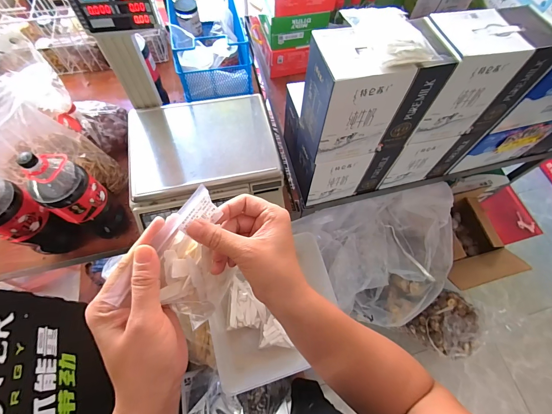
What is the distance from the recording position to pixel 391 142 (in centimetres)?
60.5

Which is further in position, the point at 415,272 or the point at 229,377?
the point at 415,272

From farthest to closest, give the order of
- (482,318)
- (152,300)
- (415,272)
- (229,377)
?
(482,318)
(415,272)
(229,377)
(152,300)

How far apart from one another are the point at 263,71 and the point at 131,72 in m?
0.49

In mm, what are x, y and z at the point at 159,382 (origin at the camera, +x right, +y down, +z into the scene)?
(-90, 135, 233)

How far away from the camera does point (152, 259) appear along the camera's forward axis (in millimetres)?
244

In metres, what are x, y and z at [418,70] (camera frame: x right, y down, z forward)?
(0.227, -0.218, 0.437)

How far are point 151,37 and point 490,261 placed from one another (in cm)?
141.9

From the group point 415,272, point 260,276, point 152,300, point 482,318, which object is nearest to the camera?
point 152,300

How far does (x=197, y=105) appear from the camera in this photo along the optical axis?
797 millimetres

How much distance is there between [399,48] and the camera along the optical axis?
0.42 metres

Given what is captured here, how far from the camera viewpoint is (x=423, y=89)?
475 mm

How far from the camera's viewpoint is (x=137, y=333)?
226mm

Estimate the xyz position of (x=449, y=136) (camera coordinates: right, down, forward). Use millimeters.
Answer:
(399, -163, 635)

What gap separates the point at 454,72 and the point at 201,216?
18.45 inches

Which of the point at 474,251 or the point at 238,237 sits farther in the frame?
the point at 474,251

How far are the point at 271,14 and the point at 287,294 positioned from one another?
2.866 ft

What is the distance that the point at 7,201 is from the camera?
21.71 inches

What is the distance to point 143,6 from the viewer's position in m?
0.55

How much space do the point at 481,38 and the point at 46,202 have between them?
2.734 ft

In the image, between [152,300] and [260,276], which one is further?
[260,276]

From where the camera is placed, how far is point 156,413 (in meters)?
0.23

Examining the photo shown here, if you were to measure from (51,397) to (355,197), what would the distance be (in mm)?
763
